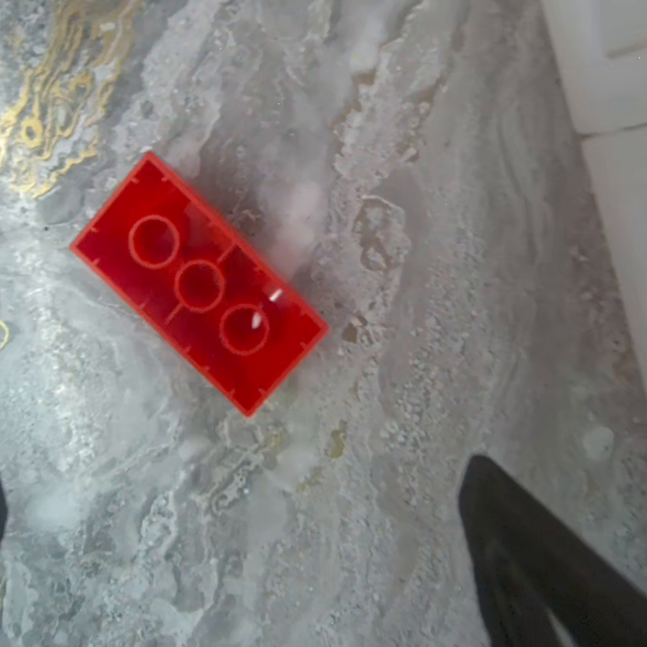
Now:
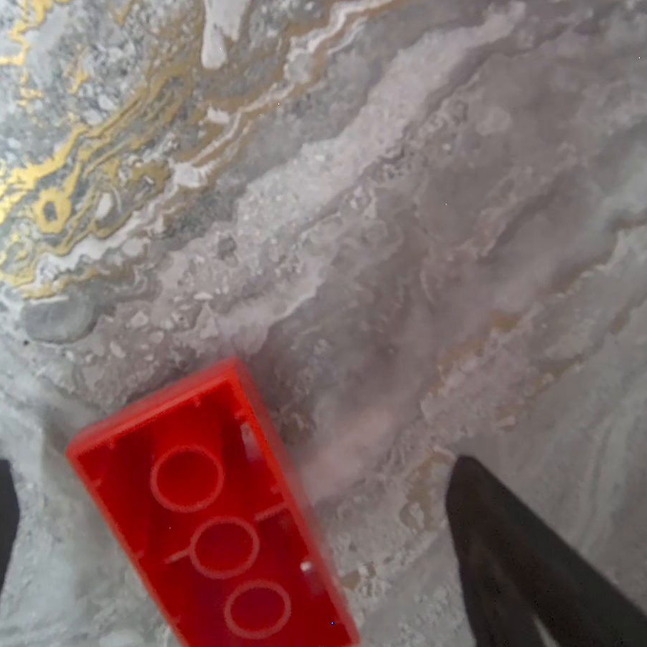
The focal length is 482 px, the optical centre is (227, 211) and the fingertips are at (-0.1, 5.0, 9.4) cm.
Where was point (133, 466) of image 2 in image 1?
[115, 244]
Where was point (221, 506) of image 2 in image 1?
[185, 255]
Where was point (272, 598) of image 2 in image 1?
[251, 316]
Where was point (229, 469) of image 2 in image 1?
[179, 227]
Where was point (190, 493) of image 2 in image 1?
[161, 253]
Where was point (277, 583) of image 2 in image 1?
[250, 304]
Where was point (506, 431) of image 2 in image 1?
[413, 161]
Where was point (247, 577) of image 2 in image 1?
[226, 305]
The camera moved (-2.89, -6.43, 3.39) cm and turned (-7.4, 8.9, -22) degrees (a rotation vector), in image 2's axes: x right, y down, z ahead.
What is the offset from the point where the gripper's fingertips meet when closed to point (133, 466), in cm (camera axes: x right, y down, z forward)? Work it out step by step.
Same point in image 1: (115, 244)
Lens distortion: small
Without the rotation = (115, 244) rotated by (7.4, -8.9, 22) degrees = (41, 121)
Shift in y = 121 - 466 = -345 px
Pixels from centre = 121 - 211 = -90 px
Depth = (focal length * move down - pixels from centre * move ahead) / shift = (482 * (-6.43) - (-90) * 3.39) / (-345) = (-3099.26 - (-305.1)) / (-345) = -2794.16 / (-345) = 8.1 cm
Right of the camera ≈ -1.6 cm
Down from the camera ≈ 4.0 cm
Offset = (right, down, depth) - fingertips = (-1.6, 4.0, 8.1) - (-0.1, 5.0, 9.4) = (-1.5, -1.0, -1.3) cm
Between the fingers? maybe
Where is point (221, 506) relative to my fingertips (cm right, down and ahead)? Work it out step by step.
Same point in image 1: (185, 255)
Lens distortion: small
Without the rotation = (185, 255) rotated by (7.4, -8.9, 22) degrees = (108, 160)
Shift in y = 160 - 506 = -346 px
Pixels from centre = 160 - 211 = -51 px
Depth = (focal length * move down - pixels from centre * move ahead) / shift = (482 * (-6.43) - (-51) * 3.39) / (-346) = (-3099.26 - (-172.89)) / (-346) = -2926.37 / (-346) = 8.5 cm
Right of the camera ≈ -0.1 cm
Down from the camera ≈ 4.9 cm
Offset = (right, down, depth) - fingertips = (-0.1, 4.9, 8.5) - (-0.1, 5.0, 9.4) = (0.0, -0.1, -0.9) cm
Between the fingers? yes
